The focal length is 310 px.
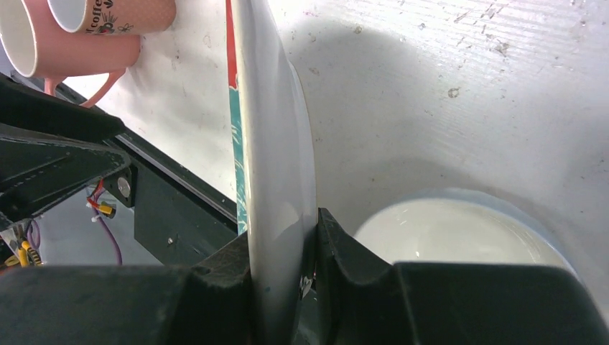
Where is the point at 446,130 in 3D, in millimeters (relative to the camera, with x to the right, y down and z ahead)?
(94, -27, 203)

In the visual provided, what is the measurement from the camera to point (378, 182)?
9.38 inches

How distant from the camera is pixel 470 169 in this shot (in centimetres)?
20.1

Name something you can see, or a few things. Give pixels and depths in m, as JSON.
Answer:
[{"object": "smooth white bowl", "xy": [459, 233], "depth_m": 0.211}]

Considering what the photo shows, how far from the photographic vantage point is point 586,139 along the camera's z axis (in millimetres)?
166

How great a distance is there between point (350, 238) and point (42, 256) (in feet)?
3.143

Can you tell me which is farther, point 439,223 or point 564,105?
point 439,223

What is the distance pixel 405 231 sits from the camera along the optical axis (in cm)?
20.2

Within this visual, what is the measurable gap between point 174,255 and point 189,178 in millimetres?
122

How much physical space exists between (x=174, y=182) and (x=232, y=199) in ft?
0.353

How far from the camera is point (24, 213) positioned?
20.4 centimetres

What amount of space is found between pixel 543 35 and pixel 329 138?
0.146 metres

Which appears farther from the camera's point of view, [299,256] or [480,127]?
[480,127]

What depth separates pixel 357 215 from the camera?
25.6 centimetres

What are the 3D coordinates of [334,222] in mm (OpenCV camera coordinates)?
(12, 19, 117)

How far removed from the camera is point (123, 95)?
40.0 centimetres

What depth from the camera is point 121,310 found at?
0.030 metres

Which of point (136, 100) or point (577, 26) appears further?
point (136, 100)
